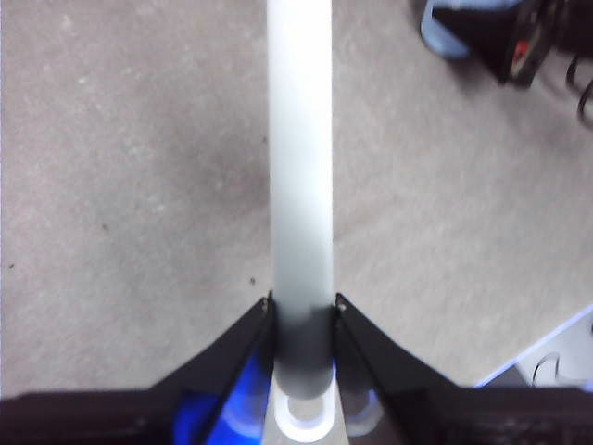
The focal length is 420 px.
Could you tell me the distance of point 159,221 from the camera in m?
0.34

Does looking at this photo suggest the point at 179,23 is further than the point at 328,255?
Yes

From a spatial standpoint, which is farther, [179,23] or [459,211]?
[179,23]

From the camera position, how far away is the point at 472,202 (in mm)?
354

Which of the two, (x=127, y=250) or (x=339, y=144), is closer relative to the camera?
(x=127, y=250)

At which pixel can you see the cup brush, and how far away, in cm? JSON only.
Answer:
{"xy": [298, 158], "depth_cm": 10.9}

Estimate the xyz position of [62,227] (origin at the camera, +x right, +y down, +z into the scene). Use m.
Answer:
(-0.188, 0.003, 0.331)

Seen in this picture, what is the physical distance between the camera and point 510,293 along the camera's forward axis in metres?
0.34

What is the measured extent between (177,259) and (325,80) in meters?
0.25

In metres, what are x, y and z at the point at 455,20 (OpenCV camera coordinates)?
(0.126, -0.167, 0.350)

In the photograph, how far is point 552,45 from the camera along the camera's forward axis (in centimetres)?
31.7

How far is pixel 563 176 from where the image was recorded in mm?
365

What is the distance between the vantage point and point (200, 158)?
352 mm

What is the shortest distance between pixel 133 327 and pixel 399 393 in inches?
11.11

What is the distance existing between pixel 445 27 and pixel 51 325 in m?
0.39

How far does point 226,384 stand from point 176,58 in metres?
0.36

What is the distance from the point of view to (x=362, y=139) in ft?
1.20

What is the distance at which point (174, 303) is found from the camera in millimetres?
319
